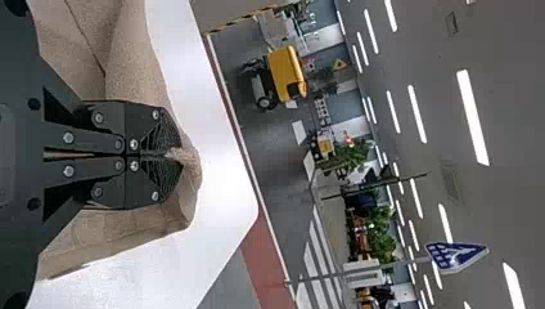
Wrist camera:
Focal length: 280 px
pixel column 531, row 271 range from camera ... 130.1 inches
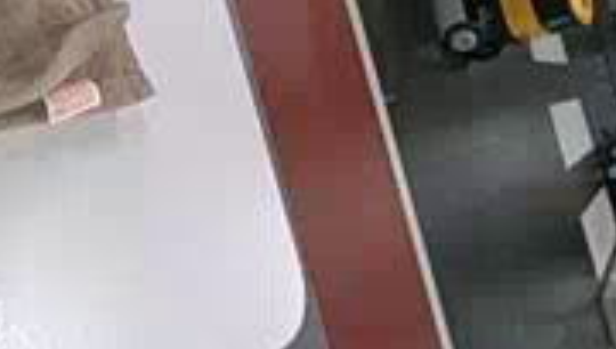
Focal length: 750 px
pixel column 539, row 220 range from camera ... 193.3 inches
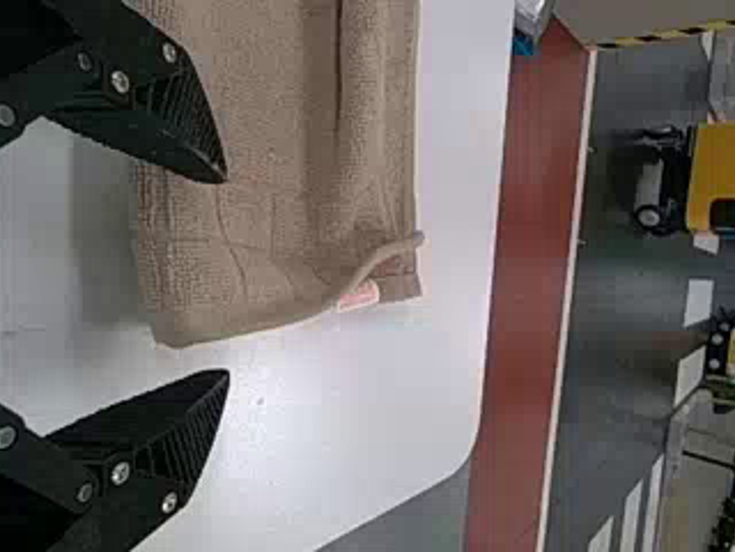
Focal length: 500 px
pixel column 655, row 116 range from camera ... 145.4 inches
